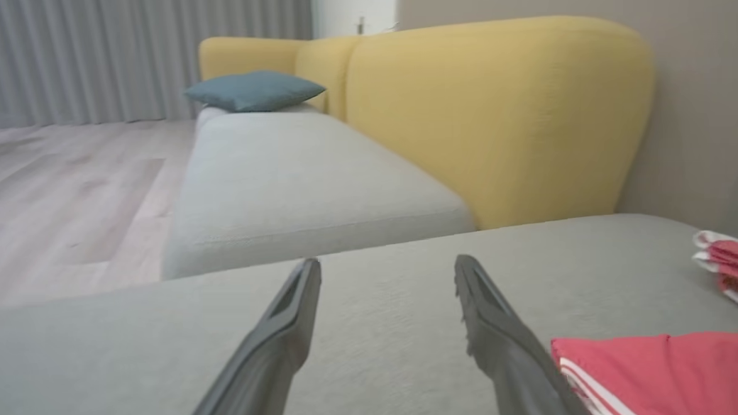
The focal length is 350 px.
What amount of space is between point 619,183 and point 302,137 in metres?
0.821

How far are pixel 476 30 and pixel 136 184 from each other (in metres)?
1.676

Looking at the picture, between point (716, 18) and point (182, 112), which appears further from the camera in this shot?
point (182, 112)

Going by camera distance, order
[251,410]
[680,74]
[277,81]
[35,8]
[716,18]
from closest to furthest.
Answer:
1. [251,410]
2. [716,18]
3. [680,74]
4. [277,81]
5. [35,8]

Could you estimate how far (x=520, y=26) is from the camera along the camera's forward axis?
0.660 meters

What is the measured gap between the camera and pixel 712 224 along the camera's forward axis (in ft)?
1.944

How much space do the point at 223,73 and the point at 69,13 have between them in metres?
1.496

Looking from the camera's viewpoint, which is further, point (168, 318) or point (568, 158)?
point (568, 158)

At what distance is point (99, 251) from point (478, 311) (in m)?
1.387

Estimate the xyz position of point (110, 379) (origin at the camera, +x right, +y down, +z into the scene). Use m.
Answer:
(-0.184, 0.122, 0.239)

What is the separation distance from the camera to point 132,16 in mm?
3000

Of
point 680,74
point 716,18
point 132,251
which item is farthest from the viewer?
point 132,251

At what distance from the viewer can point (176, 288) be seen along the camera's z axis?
0.355m

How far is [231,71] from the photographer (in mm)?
2569

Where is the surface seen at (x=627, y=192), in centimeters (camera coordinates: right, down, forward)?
(56.8, -3.4, 72.9)

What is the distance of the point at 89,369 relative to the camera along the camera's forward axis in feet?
0.816

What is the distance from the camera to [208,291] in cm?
34.7

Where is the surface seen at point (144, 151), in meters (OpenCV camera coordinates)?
(-1.419, -0.352, 2.269)

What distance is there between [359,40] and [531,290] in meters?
1.478

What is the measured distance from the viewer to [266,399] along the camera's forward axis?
0.209 ft

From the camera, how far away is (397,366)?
0.245 meters

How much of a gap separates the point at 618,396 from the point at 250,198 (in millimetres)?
570

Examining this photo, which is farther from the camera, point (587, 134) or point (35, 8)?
point (35, 8)
